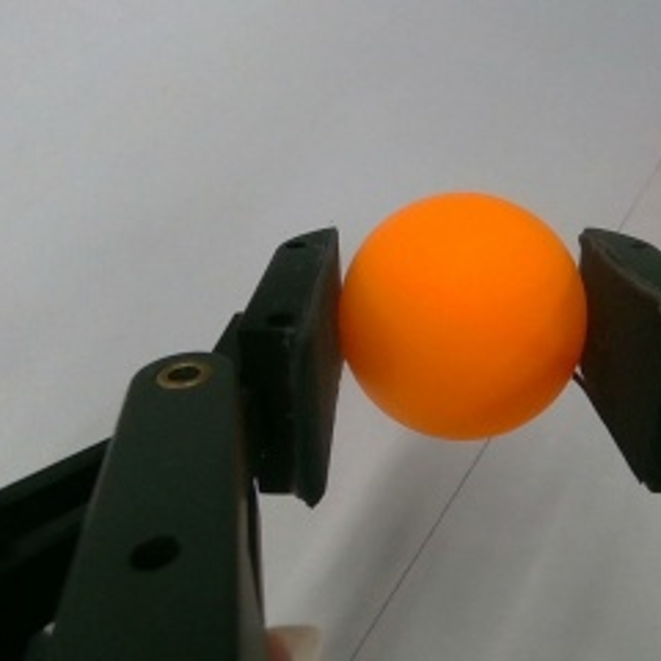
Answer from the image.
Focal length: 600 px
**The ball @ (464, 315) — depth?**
89 mm.

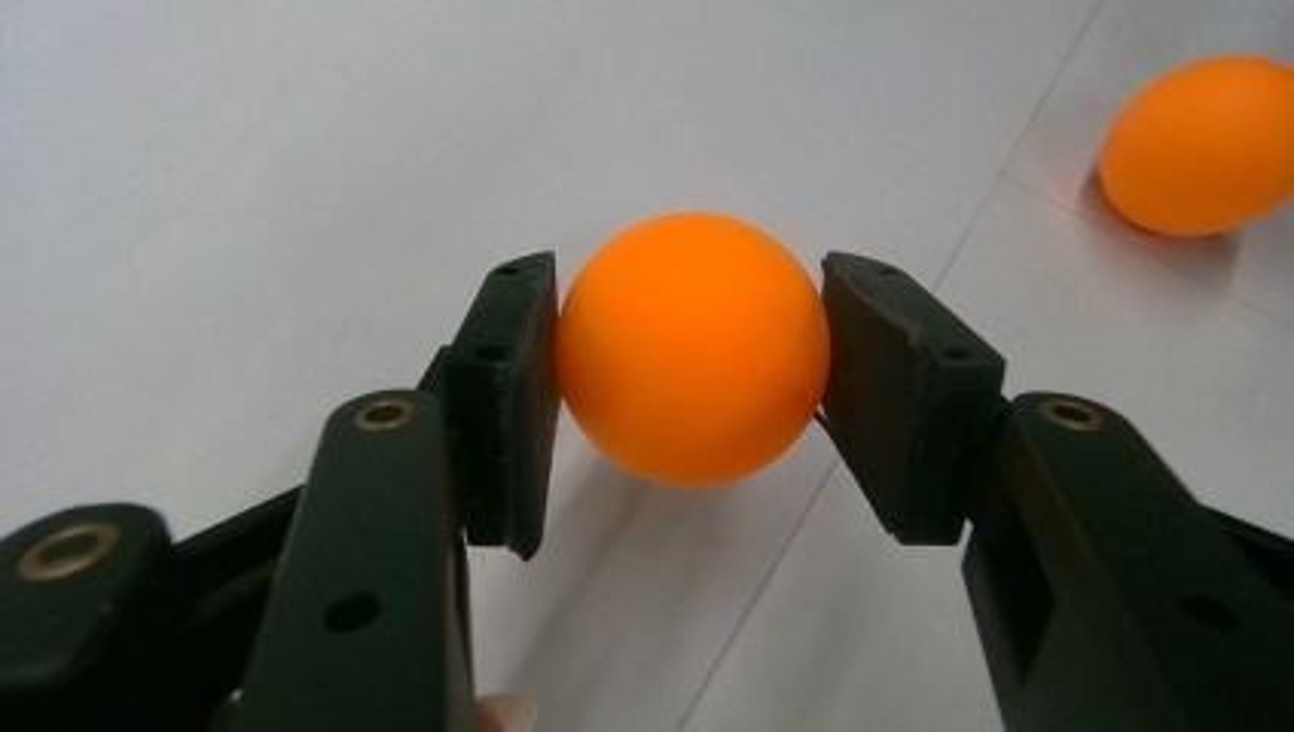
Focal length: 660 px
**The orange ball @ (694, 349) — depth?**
83 mm.

